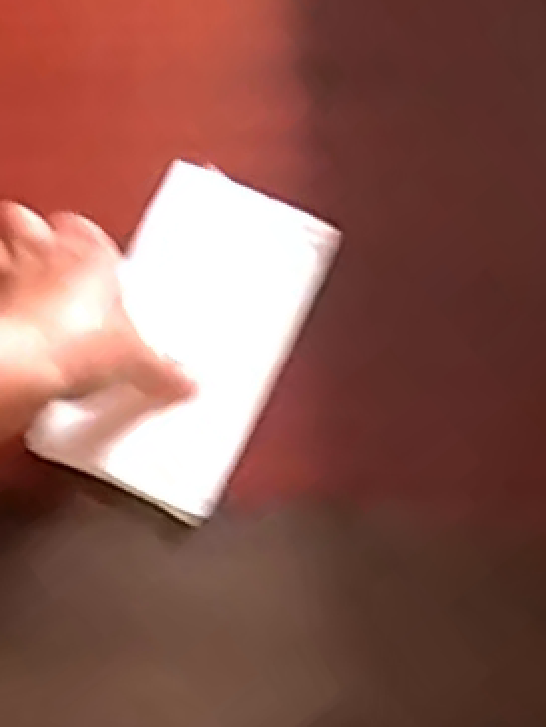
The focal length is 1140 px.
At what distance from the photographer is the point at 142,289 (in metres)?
0.57

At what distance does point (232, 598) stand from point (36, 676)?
97 mm

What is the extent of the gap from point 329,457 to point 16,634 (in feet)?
0.56

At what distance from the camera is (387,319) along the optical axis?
57.7cm

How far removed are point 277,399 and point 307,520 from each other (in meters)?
0.06

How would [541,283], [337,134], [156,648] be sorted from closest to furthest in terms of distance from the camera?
1. [156,648]
2. [541,283]
3. [337,134]

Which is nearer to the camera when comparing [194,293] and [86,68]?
[194,293]

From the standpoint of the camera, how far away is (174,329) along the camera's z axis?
57.0 centimetres

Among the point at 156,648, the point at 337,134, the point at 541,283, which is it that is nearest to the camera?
the point at 156,648

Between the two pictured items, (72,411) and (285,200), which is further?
(285,200)

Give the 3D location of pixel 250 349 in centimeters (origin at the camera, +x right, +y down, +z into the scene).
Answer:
(-1.2, -0.7, 57.5)

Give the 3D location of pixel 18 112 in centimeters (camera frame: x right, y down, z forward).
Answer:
(-14.5, -14.3, 64.5)

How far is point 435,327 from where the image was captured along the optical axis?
572 millimetres

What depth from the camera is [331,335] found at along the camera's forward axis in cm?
57.8

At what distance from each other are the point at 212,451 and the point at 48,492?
0.08m

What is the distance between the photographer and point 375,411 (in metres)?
0.56

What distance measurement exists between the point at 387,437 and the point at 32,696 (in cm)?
20.7

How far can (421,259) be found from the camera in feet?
1.93

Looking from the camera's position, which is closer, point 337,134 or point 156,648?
point 156,648

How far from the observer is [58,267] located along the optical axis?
1.686 feet

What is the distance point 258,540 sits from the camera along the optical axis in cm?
53.6

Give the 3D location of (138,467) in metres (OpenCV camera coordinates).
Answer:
(-0.065, 0.050, 0.543)

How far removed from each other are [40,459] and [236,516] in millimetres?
98
